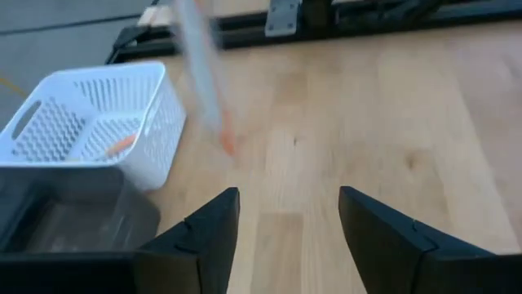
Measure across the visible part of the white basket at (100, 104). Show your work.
Actual size ≈ 20.3 cm
Edges: (22, 104), (181, 131)
Apparent size = √((181 - 22)² + (131 - 104)²) = 161 px
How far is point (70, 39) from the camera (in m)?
2.435
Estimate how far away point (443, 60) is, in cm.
35.0
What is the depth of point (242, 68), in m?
0.422
